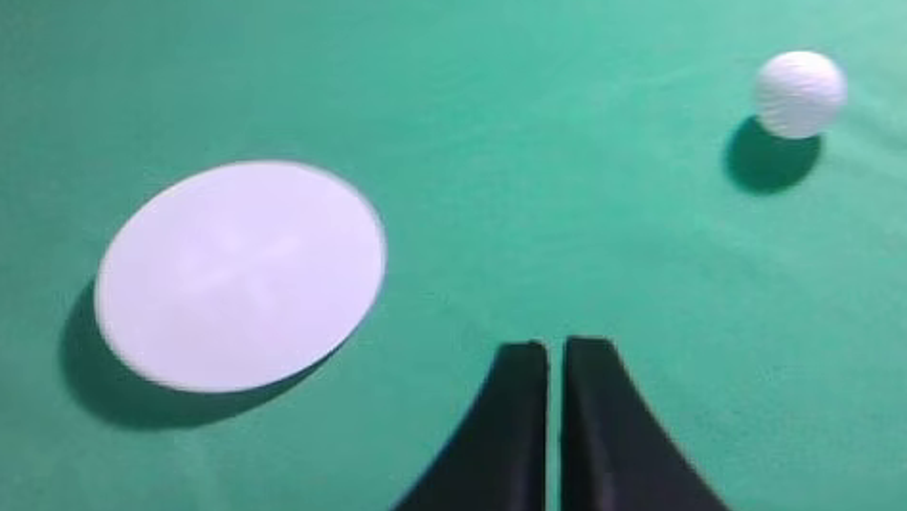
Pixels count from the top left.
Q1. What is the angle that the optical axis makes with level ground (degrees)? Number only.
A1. 53

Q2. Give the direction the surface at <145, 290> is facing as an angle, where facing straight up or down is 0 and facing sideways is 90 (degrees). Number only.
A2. 9

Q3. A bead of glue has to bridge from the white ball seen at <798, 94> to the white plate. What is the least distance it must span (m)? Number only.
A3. 0.177

